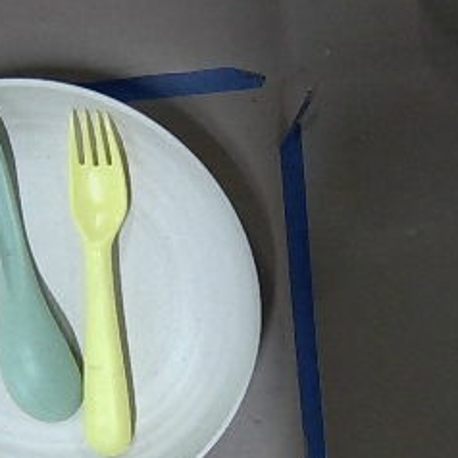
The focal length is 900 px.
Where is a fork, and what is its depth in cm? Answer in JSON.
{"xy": [99, 154], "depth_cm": 38.9}
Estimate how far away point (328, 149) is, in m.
0.400
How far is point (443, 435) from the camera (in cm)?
44.0
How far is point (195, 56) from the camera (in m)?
0.389
